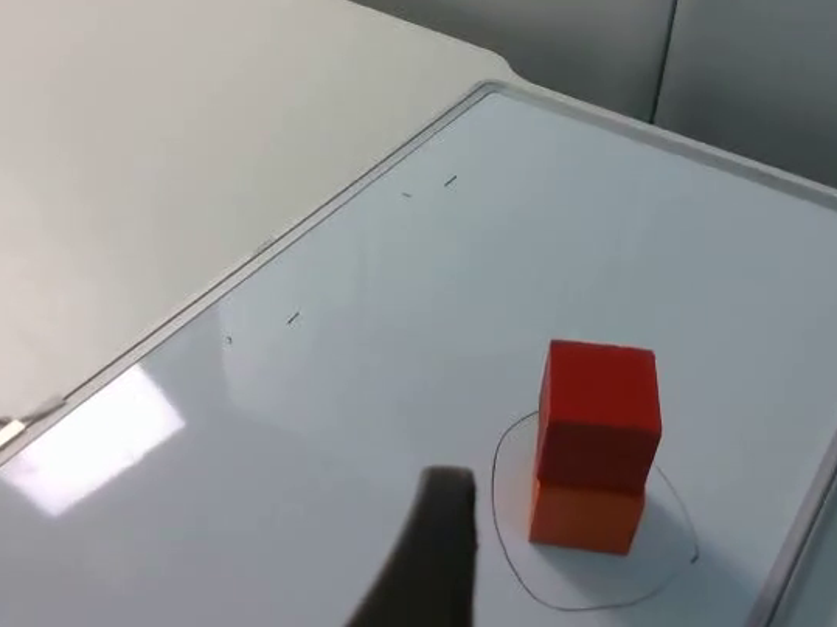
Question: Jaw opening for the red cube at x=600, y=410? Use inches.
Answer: about 2.0 in

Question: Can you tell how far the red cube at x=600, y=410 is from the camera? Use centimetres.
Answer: about 41.9 cm

